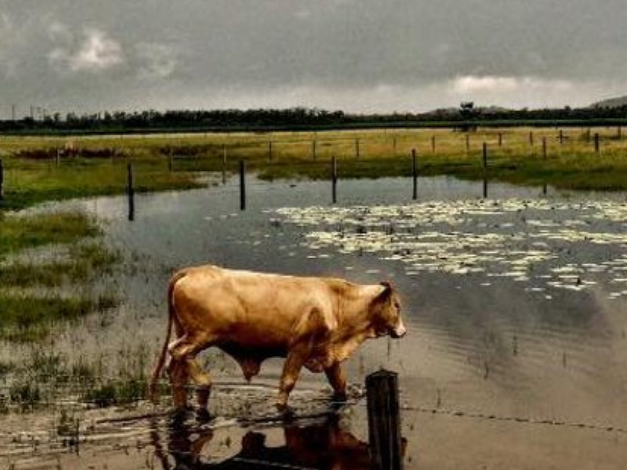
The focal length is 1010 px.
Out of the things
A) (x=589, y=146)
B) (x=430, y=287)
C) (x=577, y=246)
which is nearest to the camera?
(x=430, y=287)

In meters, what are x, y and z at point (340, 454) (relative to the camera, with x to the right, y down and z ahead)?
(0.29, 2.23, 10.51)

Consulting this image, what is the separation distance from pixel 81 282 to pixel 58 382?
28.7 ft

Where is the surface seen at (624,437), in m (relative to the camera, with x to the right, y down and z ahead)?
(3.38, 2.21, 10.76)

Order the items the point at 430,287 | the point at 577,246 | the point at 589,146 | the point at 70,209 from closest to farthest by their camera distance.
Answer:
the point at 430,287 < the point at 577,246 < the point at 70,209 < the point at 589,146

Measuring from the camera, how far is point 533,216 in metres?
33.7

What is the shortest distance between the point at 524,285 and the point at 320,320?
9570mm

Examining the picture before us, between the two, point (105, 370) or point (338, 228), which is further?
point (338, 228)

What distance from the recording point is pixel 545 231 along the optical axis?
1153 inches

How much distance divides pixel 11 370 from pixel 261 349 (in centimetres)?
435

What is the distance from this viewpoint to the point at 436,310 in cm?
1822

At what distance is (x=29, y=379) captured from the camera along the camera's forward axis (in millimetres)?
13994

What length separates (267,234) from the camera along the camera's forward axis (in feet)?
100

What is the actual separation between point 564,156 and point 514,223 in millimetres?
29793

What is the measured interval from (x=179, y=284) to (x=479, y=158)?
54.9 meters

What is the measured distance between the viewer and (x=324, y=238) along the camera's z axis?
95.0 ft

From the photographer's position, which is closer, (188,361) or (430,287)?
(188,361)

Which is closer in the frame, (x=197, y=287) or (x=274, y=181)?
(x=197, y=287)

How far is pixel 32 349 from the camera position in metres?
16.0

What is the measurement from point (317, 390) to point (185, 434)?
6.37 ft

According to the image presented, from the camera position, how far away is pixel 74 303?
778 inches

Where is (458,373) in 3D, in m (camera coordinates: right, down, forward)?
(1.97, 1.89, 13.72)

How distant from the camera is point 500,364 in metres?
14.1
